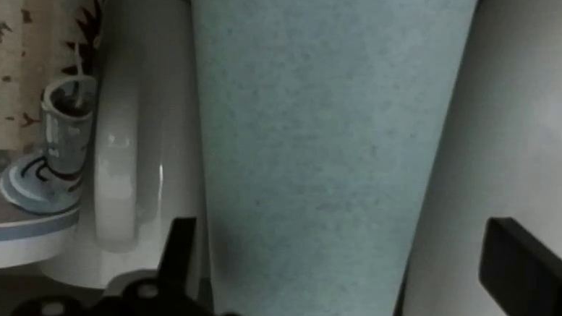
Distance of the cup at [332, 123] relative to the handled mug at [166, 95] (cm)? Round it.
14 centimeters.

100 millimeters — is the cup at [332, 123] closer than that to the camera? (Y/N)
N.

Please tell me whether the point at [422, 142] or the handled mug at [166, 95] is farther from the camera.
The handled mug at [166, 95].

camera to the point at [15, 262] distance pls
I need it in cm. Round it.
18 centimeters.

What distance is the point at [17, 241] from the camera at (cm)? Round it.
18 centimeters.

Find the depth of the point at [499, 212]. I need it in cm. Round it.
19 centimeters.

